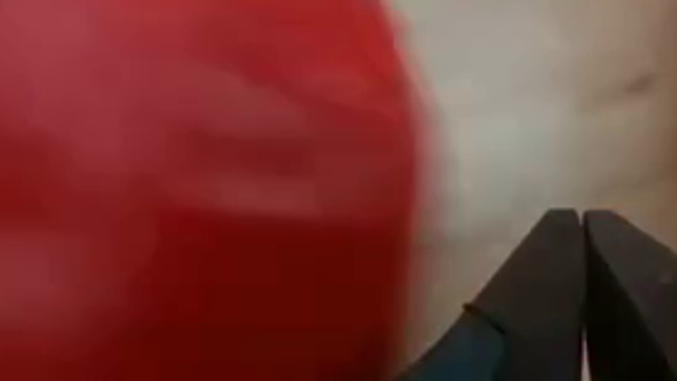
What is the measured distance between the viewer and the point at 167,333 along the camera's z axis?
0.117 m

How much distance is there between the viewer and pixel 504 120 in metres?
0.139

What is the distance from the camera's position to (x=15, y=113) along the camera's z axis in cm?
11.1

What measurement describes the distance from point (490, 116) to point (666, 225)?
0.042 meters

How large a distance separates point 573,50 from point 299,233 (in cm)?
6.1

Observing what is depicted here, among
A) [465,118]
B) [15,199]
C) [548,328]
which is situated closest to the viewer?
[548,328]

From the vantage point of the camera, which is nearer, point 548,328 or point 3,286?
point 548,328

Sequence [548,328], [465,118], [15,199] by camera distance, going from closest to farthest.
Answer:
1. [548,328]
2. [15,199]
3. [465,118]

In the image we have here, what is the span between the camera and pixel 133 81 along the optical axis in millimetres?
114

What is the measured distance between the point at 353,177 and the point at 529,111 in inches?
1.44

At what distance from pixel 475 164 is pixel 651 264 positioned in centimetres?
5.8

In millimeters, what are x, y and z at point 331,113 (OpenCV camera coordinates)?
(-1, -12, 123)

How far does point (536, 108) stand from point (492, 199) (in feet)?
0.060

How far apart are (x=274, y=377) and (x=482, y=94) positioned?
57 millimetres

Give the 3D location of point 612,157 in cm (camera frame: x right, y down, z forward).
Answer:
(5.1, -0.6, 14.2)

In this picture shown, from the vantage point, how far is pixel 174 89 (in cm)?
11.5

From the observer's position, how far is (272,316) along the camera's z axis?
0.122 metres

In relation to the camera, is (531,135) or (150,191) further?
(531,135)

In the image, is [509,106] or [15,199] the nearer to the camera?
[15,199]

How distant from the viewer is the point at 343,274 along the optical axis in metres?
0.126

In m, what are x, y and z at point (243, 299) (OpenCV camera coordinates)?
(-0.013, 0.015, 0.120)

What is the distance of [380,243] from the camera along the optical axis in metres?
0.128

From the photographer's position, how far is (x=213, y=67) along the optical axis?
117mm
